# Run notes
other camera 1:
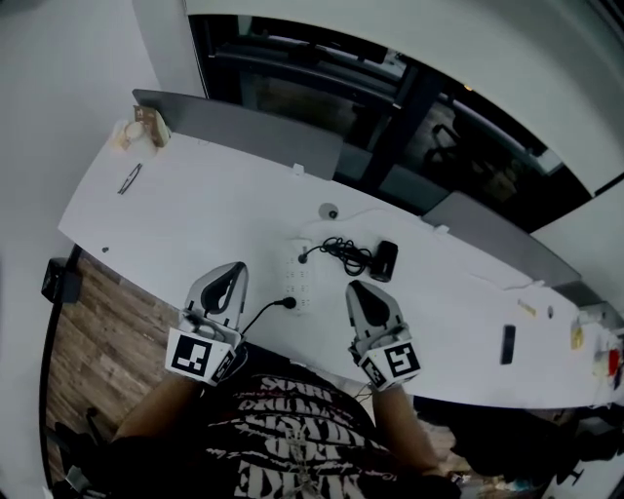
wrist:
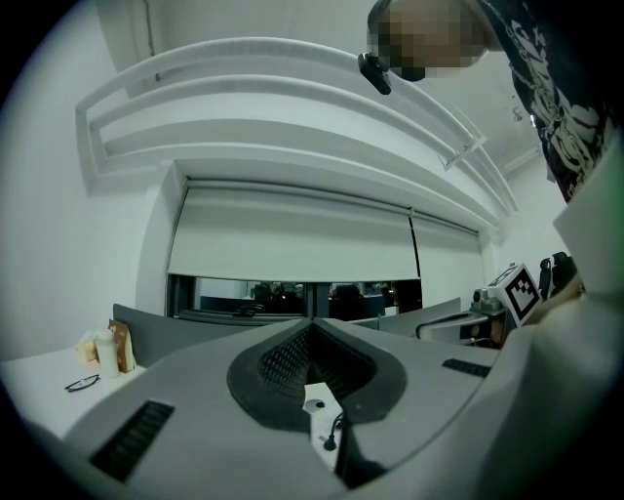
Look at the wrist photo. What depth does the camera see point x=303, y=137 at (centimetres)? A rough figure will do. about 75 cm
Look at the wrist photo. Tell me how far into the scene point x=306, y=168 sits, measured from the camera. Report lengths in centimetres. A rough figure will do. about 78 cm
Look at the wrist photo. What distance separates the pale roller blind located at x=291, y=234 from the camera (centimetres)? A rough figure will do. about 86 cm
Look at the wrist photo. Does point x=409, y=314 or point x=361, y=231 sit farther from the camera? point x=361, y=231
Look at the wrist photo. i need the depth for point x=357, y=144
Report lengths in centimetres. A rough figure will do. about 79 cm
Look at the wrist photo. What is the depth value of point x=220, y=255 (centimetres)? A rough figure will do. about 74 cm
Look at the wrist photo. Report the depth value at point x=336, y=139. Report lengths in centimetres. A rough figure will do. about 77 cm
